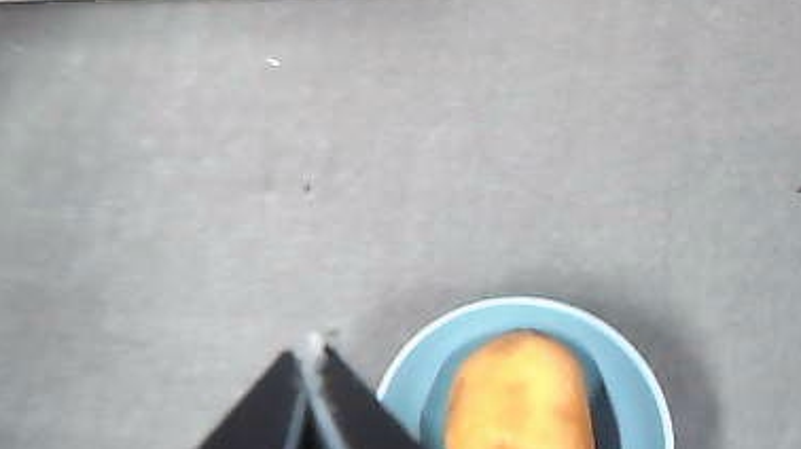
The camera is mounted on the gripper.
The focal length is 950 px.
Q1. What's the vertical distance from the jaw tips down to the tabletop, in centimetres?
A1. approx. 32.3cm

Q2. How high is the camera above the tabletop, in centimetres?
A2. approx. 44.7cm

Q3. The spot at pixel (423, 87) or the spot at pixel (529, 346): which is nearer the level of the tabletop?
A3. the spot at pixel (423, 87)

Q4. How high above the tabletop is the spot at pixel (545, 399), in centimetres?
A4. approx. 4.8cm

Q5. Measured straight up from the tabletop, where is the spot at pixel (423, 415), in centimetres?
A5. approx. 2.1cm

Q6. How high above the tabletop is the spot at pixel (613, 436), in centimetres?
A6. approx. 1.7cm

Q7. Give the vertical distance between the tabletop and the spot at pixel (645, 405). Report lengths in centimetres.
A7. approx. 3.9cm

